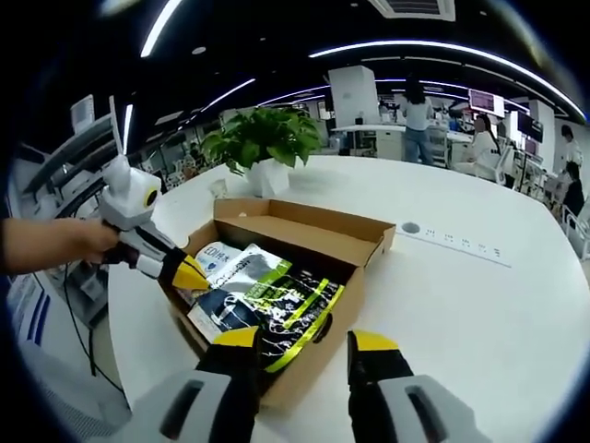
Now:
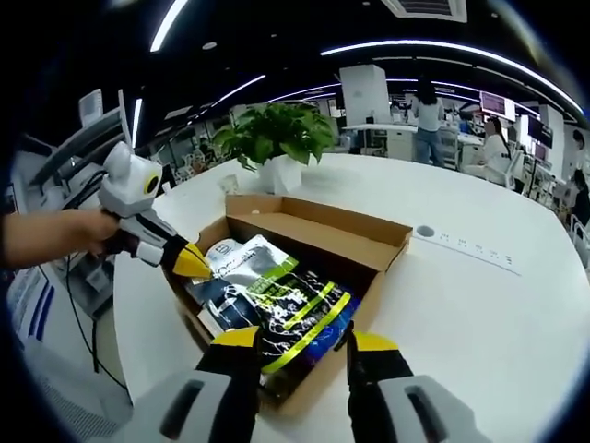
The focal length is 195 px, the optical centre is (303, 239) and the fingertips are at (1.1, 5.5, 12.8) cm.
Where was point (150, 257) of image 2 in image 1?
[150, 269]
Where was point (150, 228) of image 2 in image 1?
[149, 241]
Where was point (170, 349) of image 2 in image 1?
[167, 354]
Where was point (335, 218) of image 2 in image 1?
[320, 218]
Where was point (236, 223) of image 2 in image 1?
[224, 226]
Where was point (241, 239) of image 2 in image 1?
[229, 242]
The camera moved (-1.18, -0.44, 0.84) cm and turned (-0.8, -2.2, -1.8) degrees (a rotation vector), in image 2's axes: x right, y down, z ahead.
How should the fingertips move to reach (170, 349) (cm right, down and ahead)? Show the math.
Same point in image 1: (167, 354)
Lens distortion: too large to triangulate
Depth ≈ 21.4 cm
Right of the camera ≈ -20.8 cm
Down from the camera ≈ 17.1 cm
Offset = (right, down, depth) - fingertips = (-20.8, 17.1, 21.4) - (1.1, 5.5, 12.8) = (-21.9, 11.6, 8.6) cm
Between the fingers? no
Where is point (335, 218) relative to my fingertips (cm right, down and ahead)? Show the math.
Same point in image 1: (320, 218)
Lens distortion: small
With the camera's turn undone = (320, 218) rotated by (0.8, 2.2, 1.8) degrees = (328, 216)
Disparity in x = 328 - 335 = -7 px, too small to triangulate
Depth ≈ 37.2 cm
Right of the camera = (x - centre x) × depth / focal length = (335 - 303) × 37.2 / 195 = 6.1 cm
Down from the camera = (y - centre y) × depth / focal length = (218 - 239) × 37.2 / 195 = -4.0 cm
Offset = (right, down, depth) - fingertips = (6.1, -4.0, 37.2) - (1.1, 5.5, 12.8) = (5.0, -9.5, 24.4) cm
Between the fingers? no
